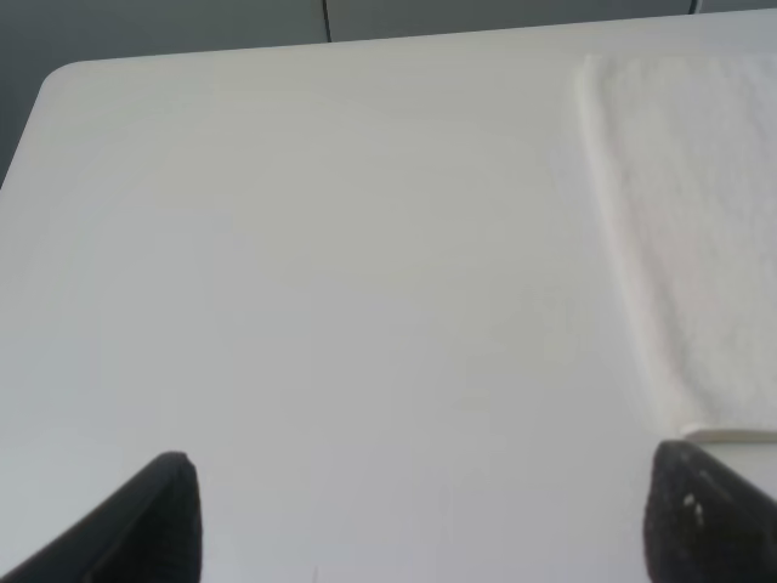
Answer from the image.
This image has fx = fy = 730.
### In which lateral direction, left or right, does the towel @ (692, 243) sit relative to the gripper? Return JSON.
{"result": "right"}

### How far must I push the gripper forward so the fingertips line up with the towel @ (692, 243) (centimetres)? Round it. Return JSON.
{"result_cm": 34}

